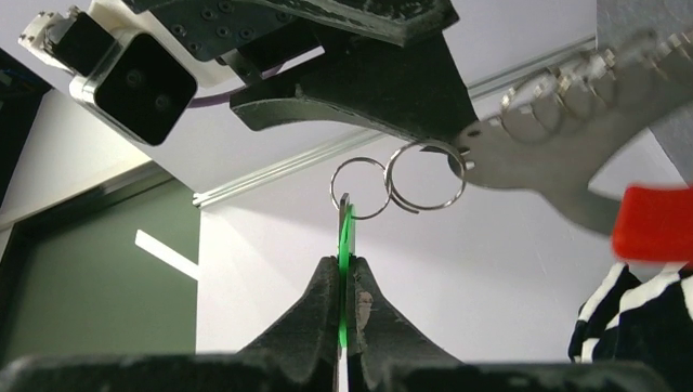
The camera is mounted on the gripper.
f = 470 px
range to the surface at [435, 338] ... 77 centimetres
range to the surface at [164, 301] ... 116 centimetres
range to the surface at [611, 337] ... 54 centimetres
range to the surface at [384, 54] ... 19 centimetres
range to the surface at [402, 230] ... 90 centimetres
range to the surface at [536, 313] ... 72 centimetres
